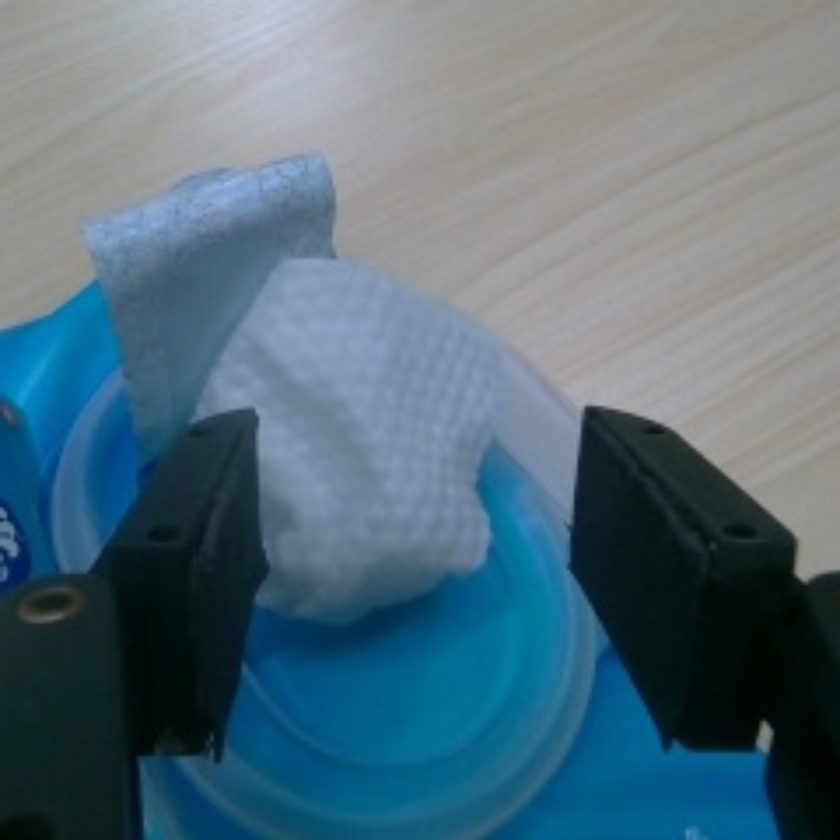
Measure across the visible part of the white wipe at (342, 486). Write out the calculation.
Real span ≈ 5.6 cm
Edges: (334, 621), (355, 268)
Apparent span = √((355 − 334)² + (621 − 268)²) = 354 px
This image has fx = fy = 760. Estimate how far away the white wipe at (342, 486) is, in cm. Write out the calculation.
Depth = focal length × real span ÷ apparent span = 760 × 5.6 ÷ 354 = 12.0 cm
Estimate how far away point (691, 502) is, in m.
0.077
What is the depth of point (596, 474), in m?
0.095
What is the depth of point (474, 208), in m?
0.258
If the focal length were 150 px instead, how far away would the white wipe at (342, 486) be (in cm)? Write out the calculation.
Depth = focal length × real span ÷ apparent span = 150 × 5.6 ÷ 354 = 2.4 cm
